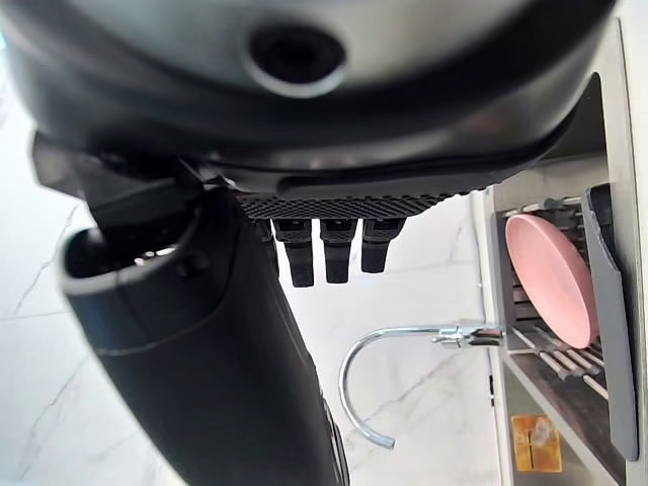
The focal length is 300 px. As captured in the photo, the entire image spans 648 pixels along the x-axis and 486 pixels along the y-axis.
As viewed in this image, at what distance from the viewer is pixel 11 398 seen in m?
0.603

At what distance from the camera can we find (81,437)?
23.53 inches

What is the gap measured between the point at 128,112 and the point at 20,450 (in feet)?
2.982

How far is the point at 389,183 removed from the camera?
2.64 inches

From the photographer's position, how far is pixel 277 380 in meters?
0.068

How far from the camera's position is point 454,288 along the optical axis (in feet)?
1.841

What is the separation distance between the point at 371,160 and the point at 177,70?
35 millimetres

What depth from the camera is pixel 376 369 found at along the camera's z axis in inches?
22.33

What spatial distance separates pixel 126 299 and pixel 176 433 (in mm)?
32

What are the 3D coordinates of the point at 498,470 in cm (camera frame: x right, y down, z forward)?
(29.6, 36.4, 51.4)

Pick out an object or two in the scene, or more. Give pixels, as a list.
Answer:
- plate (552, 279)

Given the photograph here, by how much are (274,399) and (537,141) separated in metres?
0.076

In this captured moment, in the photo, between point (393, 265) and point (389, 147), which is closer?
point (389, 147)

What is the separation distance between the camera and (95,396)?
1.948 feet

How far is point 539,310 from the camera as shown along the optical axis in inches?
16.26

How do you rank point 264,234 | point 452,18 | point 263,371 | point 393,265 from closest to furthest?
point 452,18 < point 263,371 < point 264,234 < point 393,265

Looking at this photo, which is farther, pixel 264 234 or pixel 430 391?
pixel 430 391

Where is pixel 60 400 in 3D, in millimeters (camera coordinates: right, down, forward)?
(-515, 287, 598)
